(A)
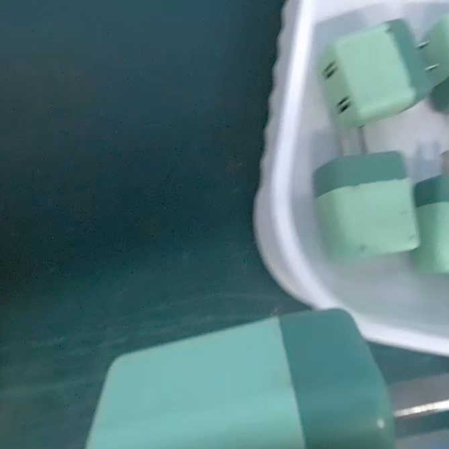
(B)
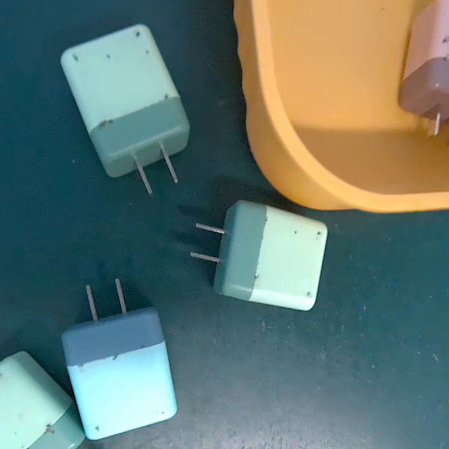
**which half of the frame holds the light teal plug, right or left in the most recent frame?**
left

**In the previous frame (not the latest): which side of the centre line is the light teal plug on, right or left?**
right

